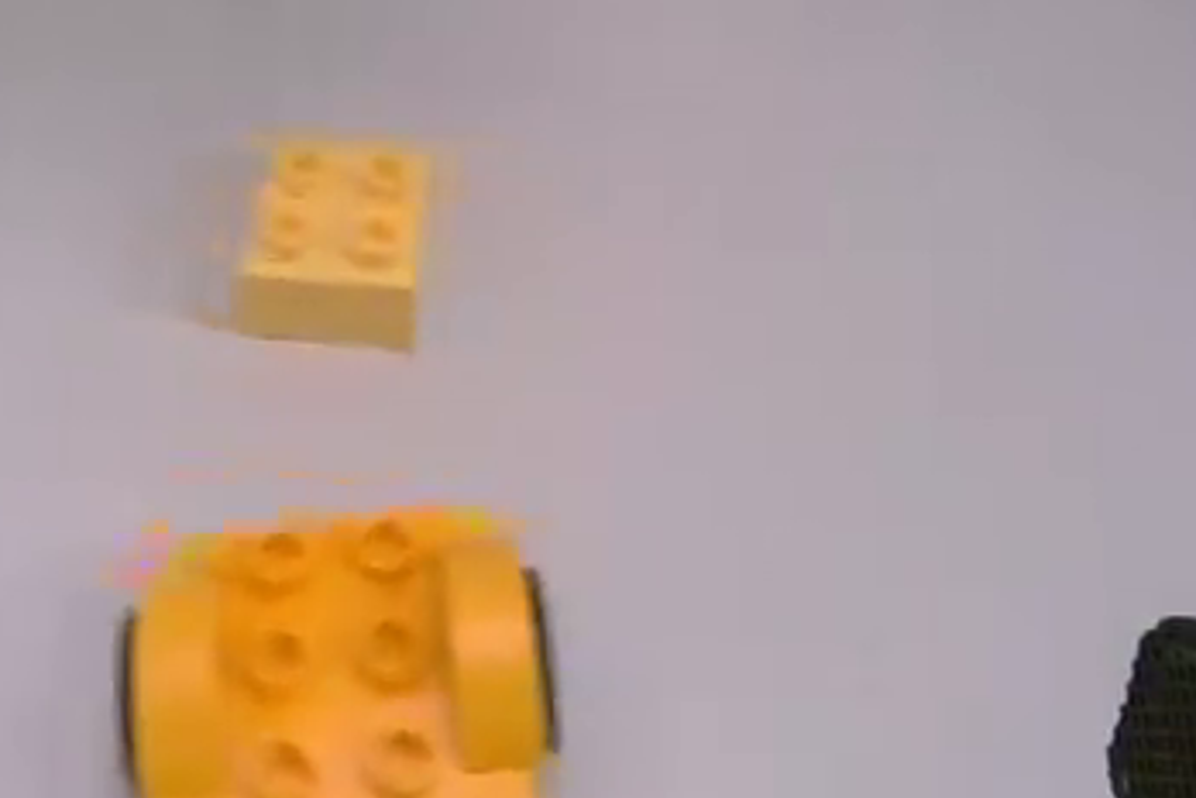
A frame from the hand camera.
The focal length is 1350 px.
- What does the yellow block at (331, 252) measure across?
- 0.031 metres
- i need the depth for the yellow block at (331, 252)
- 0.250 metres
